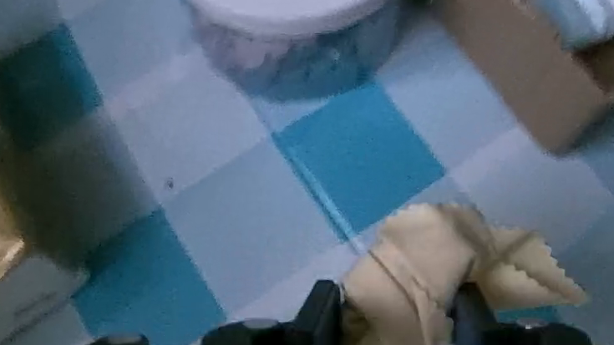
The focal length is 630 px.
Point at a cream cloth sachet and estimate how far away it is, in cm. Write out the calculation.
Pixel: (406, 298)
Endpoints: (402, 207), (450, 330)
Apparent size = √((450 - 402)² + (330 - 207)²) = 132 px
Physical size ≈ 3.1 cm
Distance from the camera = focal length · physical size / apparent size = 630 · 3.1 / 132 = 14.8 cm
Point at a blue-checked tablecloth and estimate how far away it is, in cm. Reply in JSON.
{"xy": [339, 156], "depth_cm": 25.9}
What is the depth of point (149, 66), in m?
0.265
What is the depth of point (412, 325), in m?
0.135
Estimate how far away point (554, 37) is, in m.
0.213
